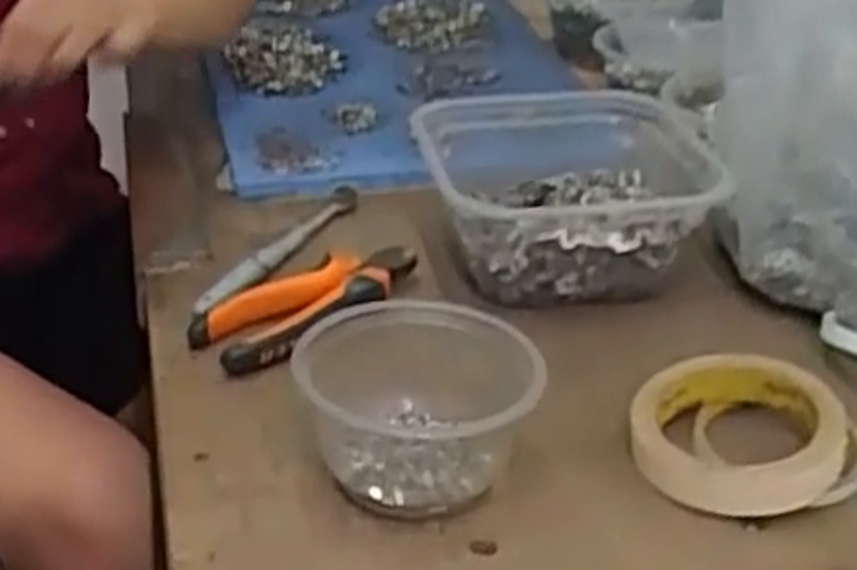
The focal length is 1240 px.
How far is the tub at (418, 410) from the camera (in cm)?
59.5
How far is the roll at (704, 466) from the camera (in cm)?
61.0
